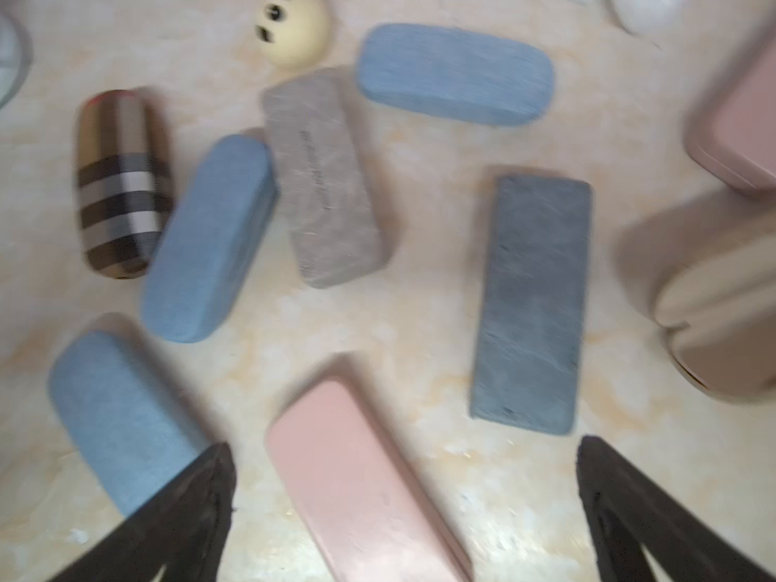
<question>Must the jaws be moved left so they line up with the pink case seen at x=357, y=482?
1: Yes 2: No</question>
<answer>1: Yes</answer>
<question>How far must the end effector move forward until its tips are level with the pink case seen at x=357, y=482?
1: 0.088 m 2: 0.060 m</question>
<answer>1: 0.088 m</answer>
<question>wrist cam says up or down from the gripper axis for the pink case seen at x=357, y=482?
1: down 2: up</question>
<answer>1: down</answer>
